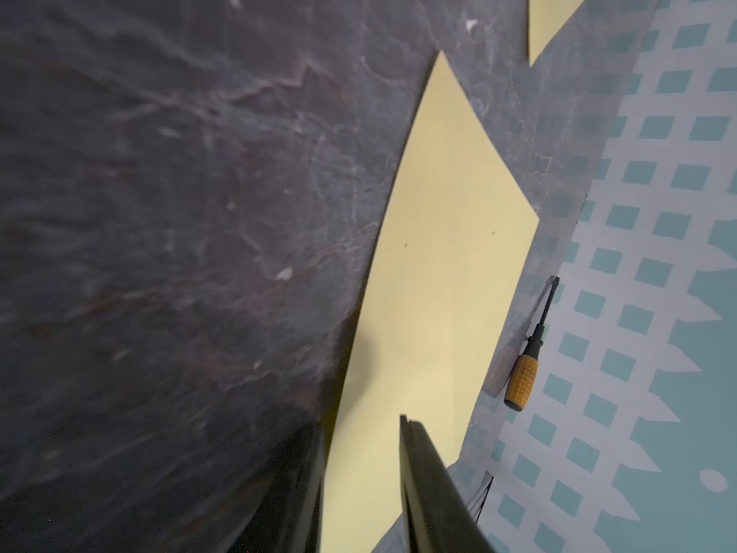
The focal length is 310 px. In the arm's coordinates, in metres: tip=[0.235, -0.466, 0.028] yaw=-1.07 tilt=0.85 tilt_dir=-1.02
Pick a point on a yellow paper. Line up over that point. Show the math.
Yellow paper: at (460, 221)
Where the gripper would land: (332, 422)
Offset right in the picture ≈ 0.075 m
Offset up in the picture ≈ 0.048 m
Picture right, in the arm's axes = (cos(yaw), sin(yaw)) = (cos(-1.07), sin(-1.07)) = (0.480, -0.877)
Picture up, in the arm's axes = (-sin(yaw), cos(yaw)) = (0.877, 0.480)
Move = offset right × picture right + offset up × picture up = 0.075 × (0.480, -0.877) + 0.048 × (0.877, 0.480) = (0.078, -0.043) m
Target = tip + move = (0.235, -0.466) + (0.078, -0.043) = (0.313, -0.509) m
Length of the move = √(0.078² + (-0.043)²) = 0.089 m
Already lined up (within 0.02 m)? 0.089 ≥ 0.02, so no
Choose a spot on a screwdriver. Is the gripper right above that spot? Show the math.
Screwdriver: at (522, 379)
Where the gripper would land: (332, 422)
Offset right in the picture ≈ 0.254 m
Offset up in the picture ≈ -0.148 m, ignoring height (the point only appears above the landing spot because of the viewpoint)
Picture right, in the arm's axes = (cos(yaw), sin(yaw)) = (cos(-1.07), sin(-1.07)) = (0.480, -0.877)
Picture up, in the arm's axes = (-sin(yaw), cos(yaw)) = (0.877, 0.480)
Move = offset right × picture right + offset up × picture up = 0.254 × (0.480, -0.877) + (-0.148) × (0.877, 0.480) = (-0.008, -0.294) m
Target = tip + move = (0.235, -0.466) + (-0.008, -0.294) = (0.227, -0.760) m
Length of the move = √((-0.008)² + (-0.294)²) = 0.294 m
Lined up (within 0.02 m)? 0.294 ≥ 0.02, so no
